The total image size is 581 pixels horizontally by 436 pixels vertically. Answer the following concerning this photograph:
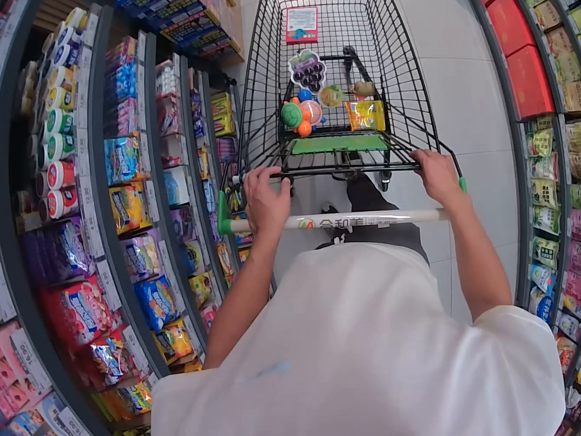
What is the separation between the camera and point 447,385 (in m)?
0.154

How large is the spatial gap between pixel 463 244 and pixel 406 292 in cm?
17.8

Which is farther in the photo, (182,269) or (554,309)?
(554,309)

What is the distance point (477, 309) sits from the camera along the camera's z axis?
34.2 cm

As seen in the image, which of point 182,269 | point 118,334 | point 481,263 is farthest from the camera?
point 182,269

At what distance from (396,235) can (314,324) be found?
1.437 ft

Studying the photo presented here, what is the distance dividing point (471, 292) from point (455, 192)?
185mm

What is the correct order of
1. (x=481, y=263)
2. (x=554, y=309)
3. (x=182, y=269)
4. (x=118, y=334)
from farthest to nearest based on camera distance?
(x=554, y=309) > (x=182, y=269) > (x=118, y=334) > (x=481, y=263)

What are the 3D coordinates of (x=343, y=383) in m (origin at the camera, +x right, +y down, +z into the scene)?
(0.039, 0.131, 0.180)

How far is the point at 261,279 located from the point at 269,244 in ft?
0.202

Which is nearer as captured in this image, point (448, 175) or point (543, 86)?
point (448, 175)

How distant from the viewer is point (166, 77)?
2.440 ft

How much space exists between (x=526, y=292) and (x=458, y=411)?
5.296 ft

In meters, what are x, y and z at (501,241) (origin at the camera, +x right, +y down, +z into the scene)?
(1.162, 0.121, 1.134)

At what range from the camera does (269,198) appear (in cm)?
47.7

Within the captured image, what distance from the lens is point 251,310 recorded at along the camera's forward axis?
408 millimetres

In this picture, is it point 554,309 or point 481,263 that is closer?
point 481,263

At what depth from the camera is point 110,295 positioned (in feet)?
1.414

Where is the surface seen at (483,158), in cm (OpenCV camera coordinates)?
(97.8, -32.1, 108.4)

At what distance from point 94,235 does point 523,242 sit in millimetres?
1870

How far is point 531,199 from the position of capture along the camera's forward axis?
1.009m

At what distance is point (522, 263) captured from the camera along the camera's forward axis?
44.12 inches

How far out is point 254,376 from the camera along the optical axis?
230mm
